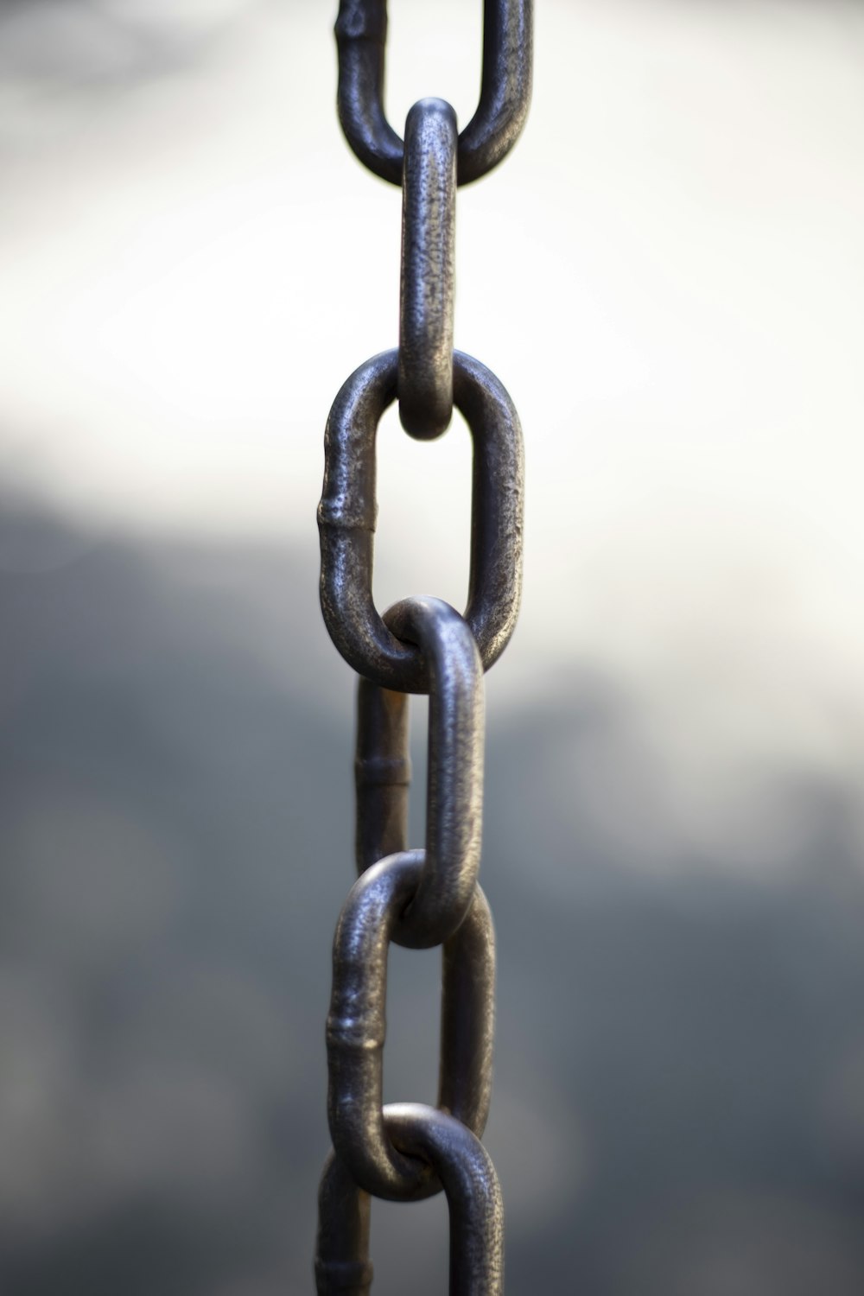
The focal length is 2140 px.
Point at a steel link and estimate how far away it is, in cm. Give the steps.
Pixel: (441, 775)
Edge pixels: (425, 946), (430, 599)
Size in the image = sqrt((430 - 425)^2 + (946 - 599)^2) = 347 px
Physical size: about 4.5 cm
Depth = focal length * physical size / size in the image = 2140 * 4.5 / 347 = 27.8 cm
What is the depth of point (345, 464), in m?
0.29
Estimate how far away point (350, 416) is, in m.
0.29
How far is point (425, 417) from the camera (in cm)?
29.2
